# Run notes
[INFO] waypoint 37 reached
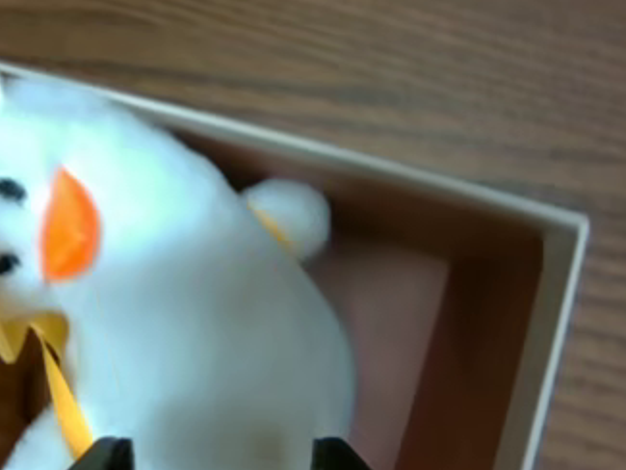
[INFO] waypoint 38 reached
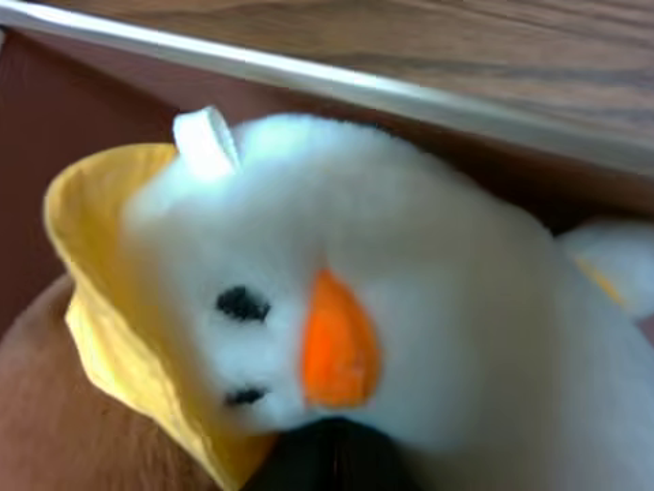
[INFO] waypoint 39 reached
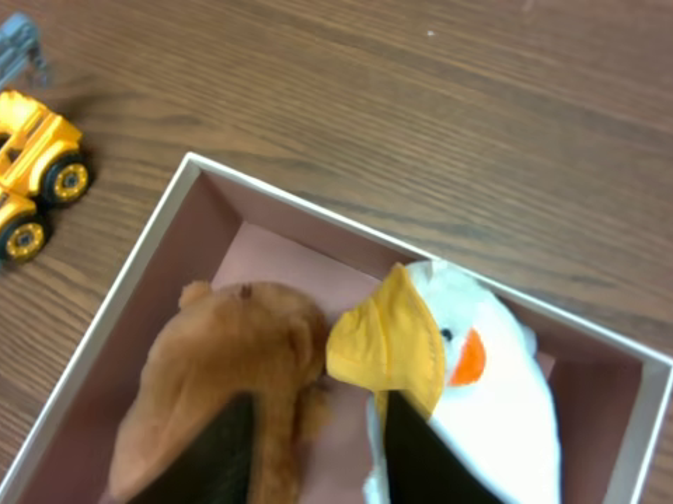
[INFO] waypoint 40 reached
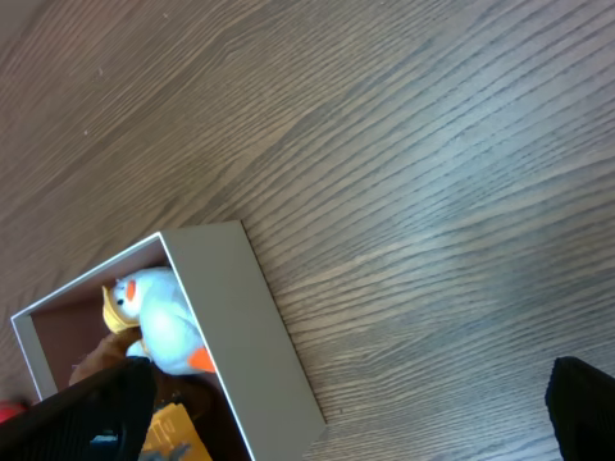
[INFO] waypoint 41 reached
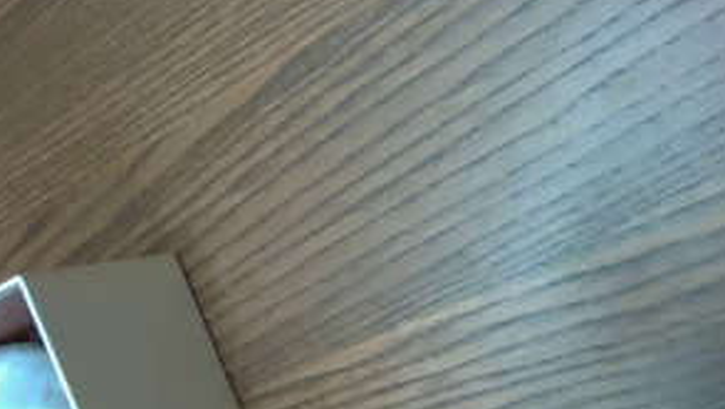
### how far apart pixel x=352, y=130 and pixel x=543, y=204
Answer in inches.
3.2 in

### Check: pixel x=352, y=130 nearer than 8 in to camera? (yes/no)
no

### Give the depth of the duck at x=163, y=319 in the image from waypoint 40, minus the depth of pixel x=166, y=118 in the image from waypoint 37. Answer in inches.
7.8 in

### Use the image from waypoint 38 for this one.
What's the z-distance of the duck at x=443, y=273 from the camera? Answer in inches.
3.0 in

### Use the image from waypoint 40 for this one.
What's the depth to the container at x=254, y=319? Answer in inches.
13.1 in

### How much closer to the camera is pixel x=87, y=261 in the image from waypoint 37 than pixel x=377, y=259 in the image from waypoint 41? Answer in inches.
8.2 in

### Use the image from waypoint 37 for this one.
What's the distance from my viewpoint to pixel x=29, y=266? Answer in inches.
4.4 in

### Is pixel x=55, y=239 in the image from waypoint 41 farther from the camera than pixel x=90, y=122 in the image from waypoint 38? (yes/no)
yes

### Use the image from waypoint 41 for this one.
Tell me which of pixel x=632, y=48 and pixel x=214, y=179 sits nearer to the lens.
pixel x=632, y=48

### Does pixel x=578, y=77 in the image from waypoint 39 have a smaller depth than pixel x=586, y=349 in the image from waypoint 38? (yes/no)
no

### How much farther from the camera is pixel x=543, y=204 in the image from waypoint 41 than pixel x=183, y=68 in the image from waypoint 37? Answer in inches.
3.2 in

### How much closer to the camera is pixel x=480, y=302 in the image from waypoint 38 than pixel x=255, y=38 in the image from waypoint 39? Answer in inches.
8.7 in

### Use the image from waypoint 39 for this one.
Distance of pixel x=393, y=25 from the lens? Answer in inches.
11.5 in

